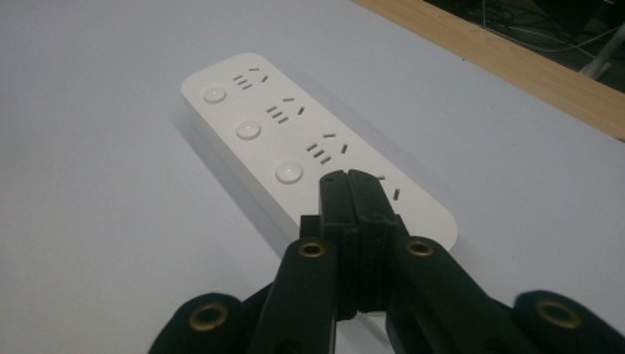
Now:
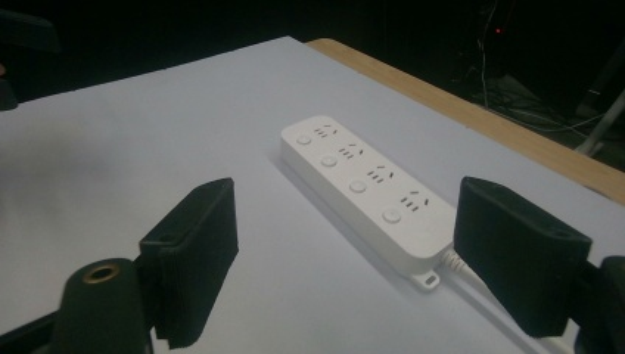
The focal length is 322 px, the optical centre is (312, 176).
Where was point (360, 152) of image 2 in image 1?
[299, 112]
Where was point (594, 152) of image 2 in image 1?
[600, 74]
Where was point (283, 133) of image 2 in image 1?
[184, 86]
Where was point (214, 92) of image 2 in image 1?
[110, 23]
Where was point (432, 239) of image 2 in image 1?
hidden
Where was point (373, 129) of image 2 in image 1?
[331, 68]
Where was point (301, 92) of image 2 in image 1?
[234, 17]
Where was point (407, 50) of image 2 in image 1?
out of view
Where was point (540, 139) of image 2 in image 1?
[561, 71]
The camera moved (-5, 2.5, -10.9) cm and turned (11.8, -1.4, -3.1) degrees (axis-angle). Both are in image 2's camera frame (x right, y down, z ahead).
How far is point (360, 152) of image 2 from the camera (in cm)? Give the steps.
In image 1: (299, 112)
Lens distortion: small
With the camera's turn undone = (299, 112) rotated by (-11.8, 1.4, 3.1) degrees = (309, 179)
Parallax in x = 309 − 360 = -51 px
Pixels from centre = 309 − 312 = -3 px
Depth = (focal length × move right − pixels from centre × move ahead) / parallax = (322 × (-5) − (-3) × (-10.9)) / (-51) = (-1610 − 32.7) / (-51) = -1642.7 / (-51) = 32.2 cm
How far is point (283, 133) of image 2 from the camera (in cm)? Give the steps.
In image 1: (184, 86)
Lens distortion: small
With the camera's turn undone = (184, 86) rotated by (-11.8, 1.4, 3.1) degrees = (201, 149)
Parallax in x = 201 − 283 = -82 px
Pixels from centre = 201 − 312 = -111 px
Depth = (focal length × move right − pixels from centre × move ahead) / parallax = (322 × (-5) − (-111) × (-10.9)) / (-82) = (-1610 − 1209.9) / (-82) = -2819.9 / (-82) = 34.4 cm
